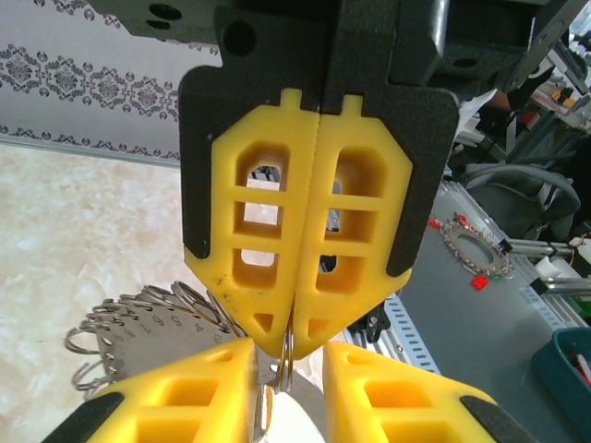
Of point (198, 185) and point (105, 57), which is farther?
point (105, 57)

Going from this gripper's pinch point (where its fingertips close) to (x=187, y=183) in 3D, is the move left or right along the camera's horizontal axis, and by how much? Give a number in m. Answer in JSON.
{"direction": "left", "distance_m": 0.021}

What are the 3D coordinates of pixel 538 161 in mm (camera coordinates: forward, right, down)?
(3394, 2356, -600)

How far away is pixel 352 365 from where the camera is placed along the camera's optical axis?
0.250ft

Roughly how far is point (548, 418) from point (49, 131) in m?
0.890

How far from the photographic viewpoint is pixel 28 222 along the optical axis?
436 millimetres

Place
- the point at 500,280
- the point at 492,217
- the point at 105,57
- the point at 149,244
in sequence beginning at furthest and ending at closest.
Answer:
1. the point at 492,217
2. the point at 500,280
3. the point at 105,57
4. the point at 149,244

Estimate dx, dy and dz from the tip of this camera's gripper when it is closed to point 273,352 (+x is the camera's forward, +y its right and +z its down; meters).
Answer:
(-0.003, -0.005, -0.002)

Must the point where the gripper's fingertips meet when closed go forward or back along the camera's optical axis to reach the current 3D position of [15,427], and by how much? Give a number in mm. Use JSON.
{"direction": "forward", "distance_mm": 200}

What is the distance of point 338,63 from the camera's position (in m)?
0.063

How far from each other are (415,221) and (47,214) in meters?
0.504

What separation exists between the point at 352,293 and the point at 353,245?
0.012 m

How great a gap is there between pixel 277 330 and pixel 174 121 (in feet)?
2.091

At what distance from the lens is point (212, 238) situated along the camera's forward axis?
0.255 feet

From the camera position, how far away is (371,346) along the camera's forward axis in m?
0.489

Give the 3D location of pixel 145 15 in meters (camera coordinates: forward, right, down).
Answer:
(0.079, -0.032, -0.046)

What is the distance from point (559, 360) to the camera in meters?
0.523

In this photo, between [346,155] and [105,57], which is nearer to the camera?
[346,155]

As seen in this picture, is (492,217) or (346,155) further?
(492,217)

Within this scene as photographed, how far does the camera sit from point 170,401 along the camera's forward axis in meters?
0.071

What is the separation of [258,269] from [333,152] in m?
0.036

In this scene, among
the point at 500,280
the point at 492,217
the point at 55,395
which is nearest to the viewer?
the point at 55,395

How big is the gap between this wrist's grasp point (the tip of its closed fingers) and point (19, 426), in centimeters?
32.8

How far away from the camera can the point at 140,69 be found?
1.898 ft

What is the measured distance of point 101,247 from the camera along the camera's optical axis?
17.65 inches

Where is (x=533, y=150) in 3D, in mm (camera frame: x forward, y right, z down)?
(3445, 2338, -706)

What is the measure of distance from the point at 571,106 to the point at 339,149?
388.7 cm
